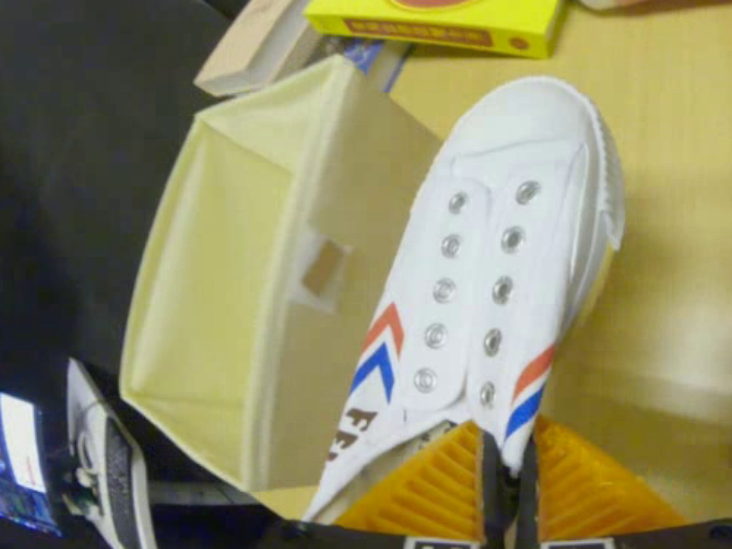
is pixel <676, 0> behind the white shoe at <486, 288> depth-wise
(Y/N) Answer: Y
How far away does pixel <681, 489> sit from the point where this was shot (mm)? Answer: 189 millimetres
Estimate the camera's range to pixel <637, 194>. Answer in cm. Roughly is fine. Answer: 25 centimetres
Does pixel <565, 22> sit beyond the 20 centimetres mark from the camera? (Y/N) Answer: Y
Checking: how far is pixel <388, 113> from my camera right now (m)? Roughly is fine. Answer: 0.25 metres
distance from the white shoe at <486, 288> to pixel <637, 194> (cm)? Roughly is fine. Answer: 19 centimetres
